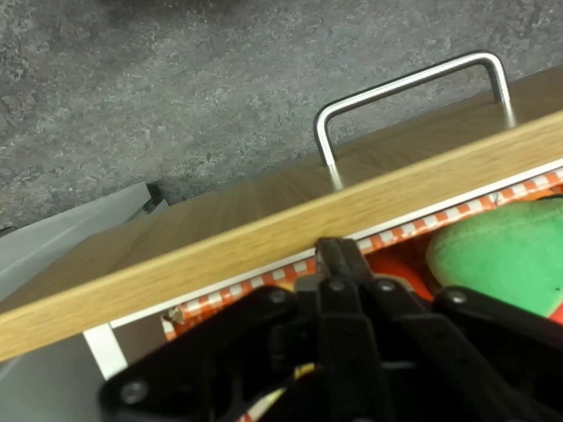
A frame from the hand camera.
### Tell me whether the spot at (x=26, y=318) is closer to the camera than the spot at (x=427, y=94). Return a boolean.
true

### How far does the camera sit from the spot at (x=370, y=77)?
I'd estimate 0.959 m.

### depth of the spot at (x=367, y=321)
0.104 m, roughly.

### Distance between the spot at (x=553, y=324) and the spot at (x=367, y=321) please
Around 0.048 m, point to point.

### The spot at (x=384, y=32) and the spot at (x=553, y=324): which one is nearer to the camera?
That's the spot at (x=553, y=324).

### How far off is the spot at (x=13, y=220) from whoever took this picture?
Estimated at 0.994 m.

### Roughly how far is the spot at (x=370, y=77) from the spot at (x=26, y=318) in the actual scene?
I get 0.899 m.

